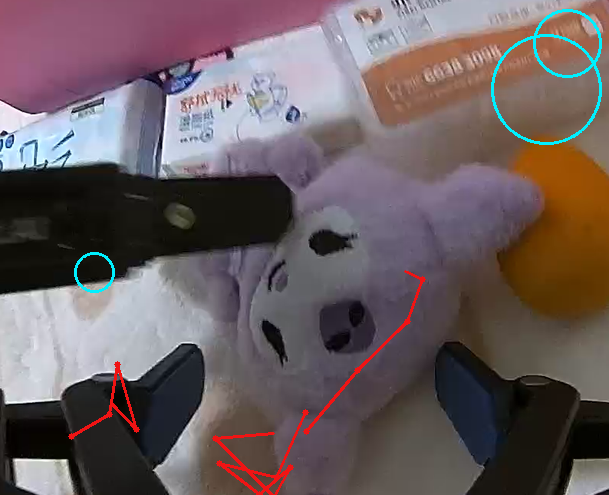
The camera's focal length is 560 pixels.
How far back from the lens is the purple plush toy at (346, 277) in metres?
0.147
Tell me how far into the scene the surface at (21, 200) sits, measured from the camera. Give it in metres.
0.084
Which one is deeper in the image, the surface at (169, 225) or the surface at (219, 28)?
surface at (219, 28)
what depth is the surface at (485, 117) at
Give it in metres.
0.155
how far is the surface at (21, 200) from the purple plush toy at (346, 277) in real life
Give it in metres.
0.086
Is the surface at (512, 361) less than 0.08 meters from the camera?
Nope.
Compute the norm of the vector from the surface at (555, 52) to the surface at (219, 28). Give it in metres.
0.145
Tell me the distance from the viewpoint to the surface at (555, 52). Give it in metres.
0.148
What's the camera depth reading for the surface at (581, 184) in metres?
0.136
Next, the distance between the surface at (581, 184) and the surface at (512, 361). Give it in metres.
0.054
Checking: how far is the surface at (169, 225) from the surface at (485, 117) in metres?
0.093
